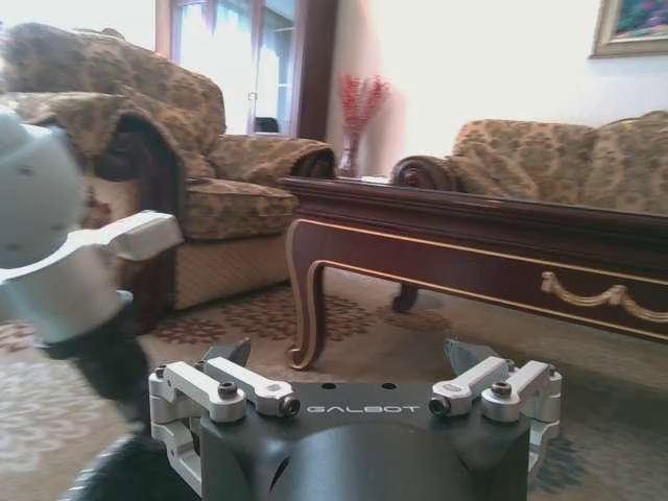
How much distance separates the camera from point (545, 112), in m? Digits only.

2.498

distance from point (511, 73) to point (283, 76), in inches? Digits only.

62.9

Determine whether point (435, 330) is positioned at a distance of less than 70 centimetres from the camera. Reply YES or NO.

NO

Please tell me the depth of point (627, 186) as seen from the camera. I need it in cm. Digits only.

204.7

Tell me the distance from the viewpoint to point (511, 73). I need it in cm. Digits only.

256.9

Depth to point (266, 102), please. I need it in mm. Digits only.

3190

